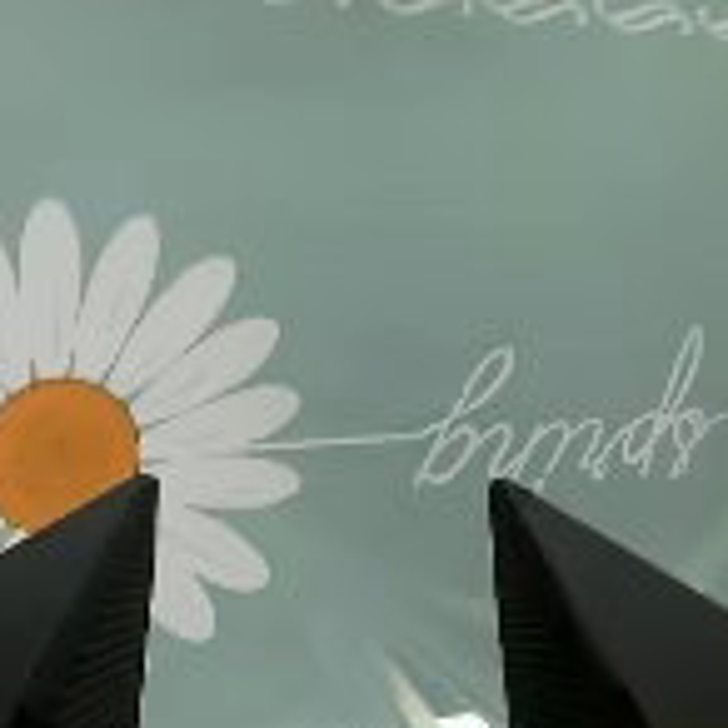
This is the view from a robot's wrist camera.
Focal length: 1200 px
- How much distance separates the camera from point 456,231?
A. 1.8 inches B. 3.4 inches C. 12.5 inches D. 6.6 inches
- C. 12.5 inches
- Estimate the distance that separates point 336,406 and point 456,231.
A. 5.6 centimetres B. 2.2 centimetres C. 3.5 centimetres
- A. 5.6 centimetres
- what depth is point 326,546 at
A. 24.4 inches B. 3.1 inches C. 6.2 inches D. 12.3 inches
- D. 12.3 inches
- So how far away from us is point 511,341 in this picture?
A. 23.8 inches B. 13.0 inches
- B. 13.0 inches
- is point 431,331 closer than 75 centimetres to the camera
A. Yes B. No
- A. Yes
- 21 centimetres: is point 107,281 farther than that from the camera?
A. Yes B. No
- A. Yes
